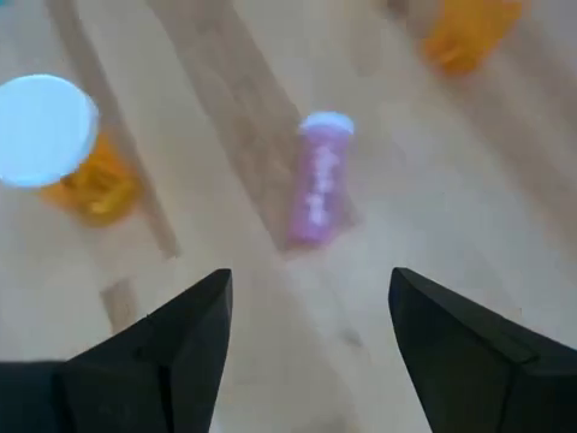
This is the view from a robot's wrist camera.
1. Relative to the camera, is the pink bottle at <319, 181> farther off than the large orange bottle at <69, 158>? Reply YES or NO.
YES
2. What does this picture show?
A blurry view past two black gripper fingers shows a small container and some orange items on a wooden surface.
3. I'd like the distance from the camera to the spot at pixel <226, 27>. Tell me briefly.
About 0.240 m from the camera.
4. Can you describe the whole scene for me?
A pale wooden surface with darker patches holds a small pinkish-purple tube with a whitish lid near the middle. An orange container with a round white lid sits at the left, and another orange object is partly visible at the top right. Two black gripper fingers reach in from the bottom, and the image is rather blurry.
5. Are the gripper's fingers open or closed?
Open
